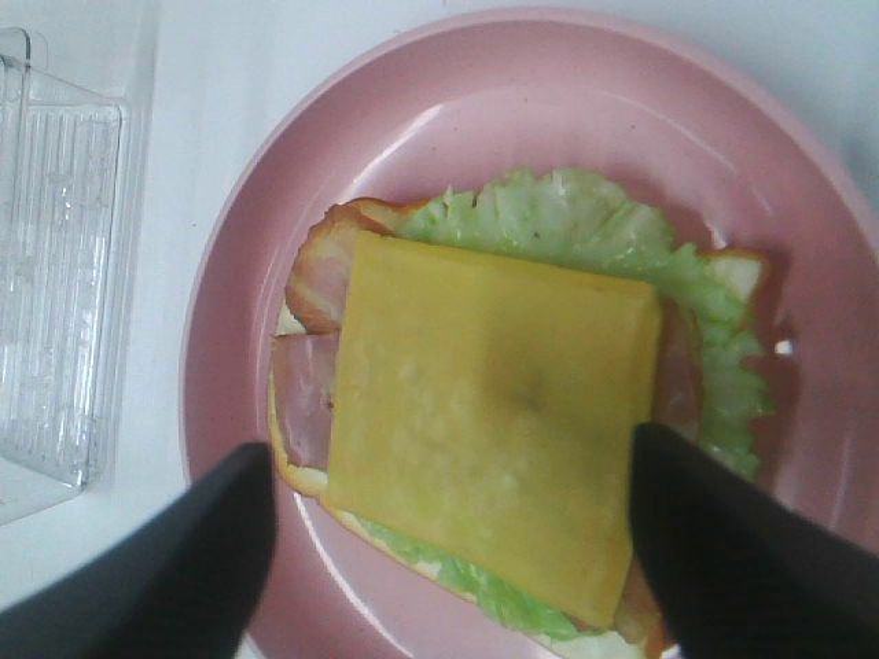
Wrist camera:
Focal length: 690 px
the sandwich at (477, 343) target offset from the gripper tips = 10 millimetres to the right, 5 millimetres up, 48 millimetres forward
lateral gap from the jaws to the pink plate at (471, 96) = 11 millimetres to the right
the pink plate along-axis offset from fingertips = 102 millimetres
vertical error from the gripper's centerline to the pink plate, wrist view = 58 millimetres up
